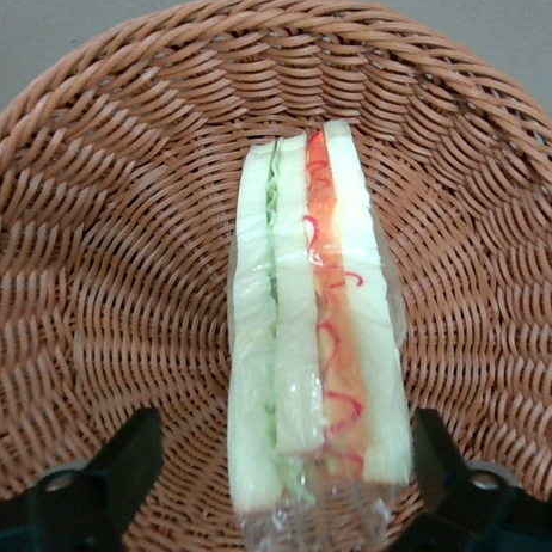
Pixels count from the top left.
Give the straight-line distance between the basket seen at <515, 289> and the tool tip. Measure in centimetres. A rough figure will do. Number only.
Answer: 12
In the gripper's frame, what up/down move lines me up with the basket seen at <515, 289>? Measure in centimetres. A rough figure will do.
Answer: up: 3
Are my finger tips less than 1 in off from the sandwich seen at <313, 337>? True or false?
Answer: False.
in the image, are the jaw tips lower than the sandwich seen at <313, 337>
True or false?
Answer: True.
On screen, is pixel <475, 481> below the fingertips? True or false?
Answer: True.
